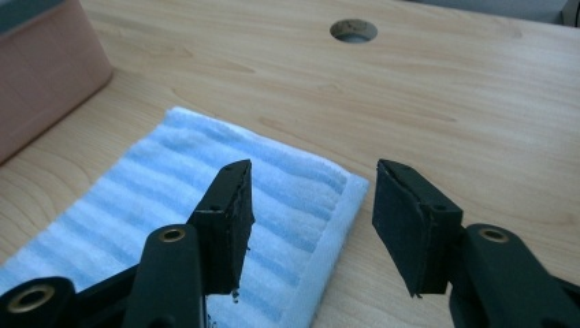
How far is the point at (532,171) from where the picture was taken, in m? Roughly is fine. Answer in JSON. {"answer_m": 0.20}
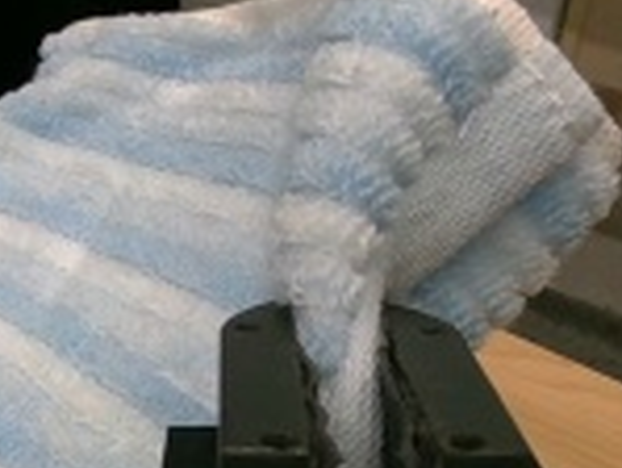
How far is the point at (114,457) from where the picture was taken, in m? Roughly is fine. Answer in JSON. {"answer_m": 0.12}
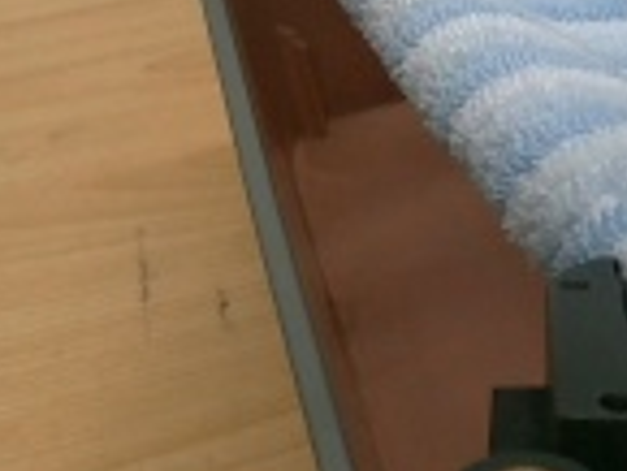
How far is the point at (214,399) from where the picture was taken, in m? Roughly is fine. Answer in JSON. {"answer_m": 0.26}
